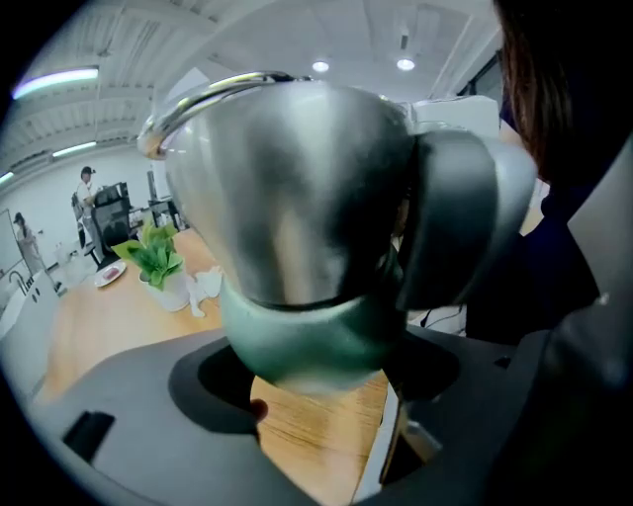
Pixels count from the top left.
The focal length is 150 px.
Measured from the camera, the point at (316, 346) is 1.7 inches away.
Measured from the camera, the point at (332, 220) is 1.3 inches away.
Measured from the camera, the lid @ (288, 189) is 1.2 inches away.
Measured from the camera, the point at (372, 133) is 1.1 inches away.
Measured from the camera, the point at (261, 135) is 1.0 inches away.
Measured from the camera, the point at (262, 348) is 1.8 inches away.
